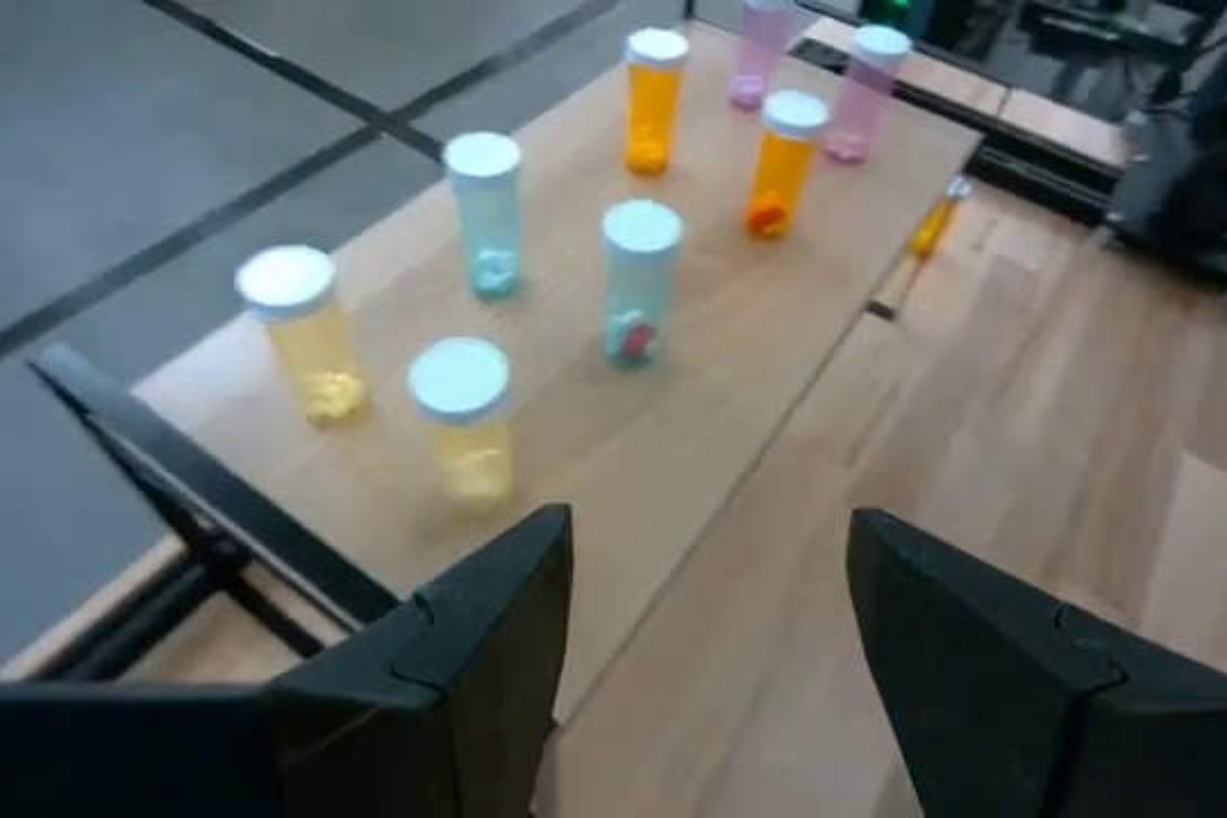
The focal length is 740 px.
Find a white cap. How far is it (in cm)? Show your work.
Pixel: (457, 382)
Edges: (407, 380), (507, 380)
Size in pixels = 507 - 407 = 100 px
Real size ~ 2.7 cm
Depth = focal length * real size / size in pixels = 740 * 2.7 / 100 = 20.0 cm
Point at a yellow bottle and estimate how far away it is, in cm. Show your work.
Pixel: (285, 276)
Edges: (275, 350), (343, 313)
Size in pixels = sqrt((343 - 275)**2 + (350 - 313)**2) = 77 px
Real size ~ 2.4 cm
Depth = focal length * real size / size in pixels = 740 * 2.4 / 77 = 23.1 cm
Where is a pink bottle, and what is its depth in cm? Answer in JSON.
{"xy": [882, 46], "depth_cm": 34.3}
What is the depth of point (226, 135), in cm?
193.1
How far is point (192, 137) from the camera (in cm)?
191.7
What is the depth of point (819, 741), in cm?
35.2
